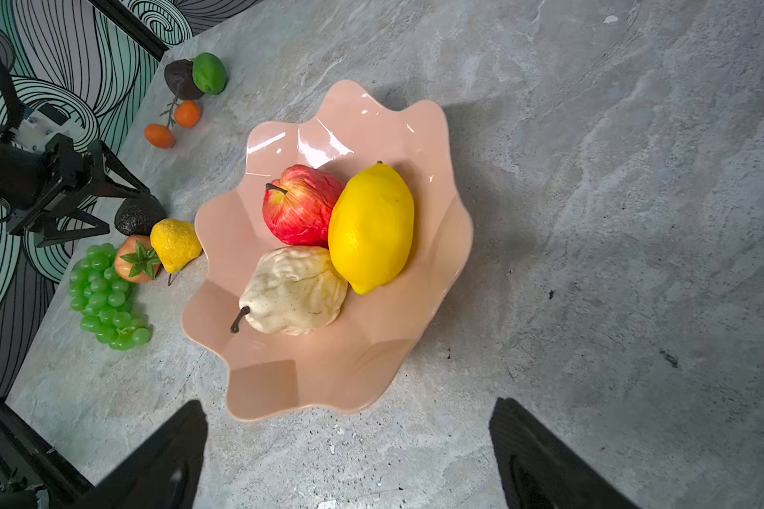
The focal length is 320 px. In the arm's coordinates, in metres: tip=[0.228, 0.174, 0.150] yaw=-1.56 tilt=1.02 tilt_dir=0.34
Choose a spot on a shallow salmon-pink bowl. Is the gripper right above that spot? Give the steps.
Shallow salmon-pink bowl: at (332, 368)
Where the gripper would land: (448, 409)
Error right in the image ≈ -0.067 m
Error up in the image ≈ 0.025 m
Image right, in the arm's axes = (cos(yaw), sin(yaw)) = (cos(-1.56), sin(-1.56)) = (0.011, -1.000)
Image up, in the arm's axes = (-sin(yaw), cos(yaw)) = (1.000, 0.011)
Move = error right × image right + error up × image up = -0.067 × (0.011, -1.000) + 0.025 × (1.000, 0.011) = (0.024, 0.067) m
Target = tip + move = (0.228, 0.174) + (0.024, 0.067) = (0.252, 0.241) m
Distance to move = √(0.024² + 0.067²) = 0.071 m
Lined up (within 0.02 m)? 0.071 ≥ 0.02, so no
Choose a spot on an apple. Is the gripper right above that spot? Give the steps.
Apple: at (301, 196)
Where the gripper would land: (448, 409)
Error right in the image ≈ -0.072 m
Error up in the image ≈ 0.136 m
Image right, in the arm's axes = (cos(yaw), sin(yaw)) = (cos(-1.56), sin(-1.56)) = (0.011, -1.000)
Image up, in the arm's axes = (-sin(yaw), cos(yaw)) = (1.000, 0.011)
Move = error right × image right + error up × image up = -0.072 × (0.011, -1.000) + 0.136 × (1.000, 0.011) = (0.135, 0.073) m
Target = tip + move = (0.228, 0.174) + (0.135, 0.073) = (0.363, 0.247) m
Distance to move = √(0.135² + 0.073²) = 0.153 m
Lined up (within 0.02 m)? 0.153 ≥ 0.02, so no
